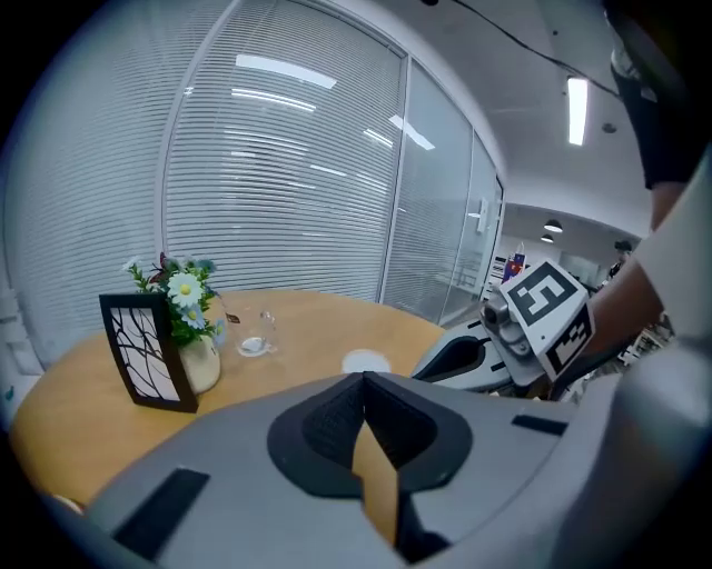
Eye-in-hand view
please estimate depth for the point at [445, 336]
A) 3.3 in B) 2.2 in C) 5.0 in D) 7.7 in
D
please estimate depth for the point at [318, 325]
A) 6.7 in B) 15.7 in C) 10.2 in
B
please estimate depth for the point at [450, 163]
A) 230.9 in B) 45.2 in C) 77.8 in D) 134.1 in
B
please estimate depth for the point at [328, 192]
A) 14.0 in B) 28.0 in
B
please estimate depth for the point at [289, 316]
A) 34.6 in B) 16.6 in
B
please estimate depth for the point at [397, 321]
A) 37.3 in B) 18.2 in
B
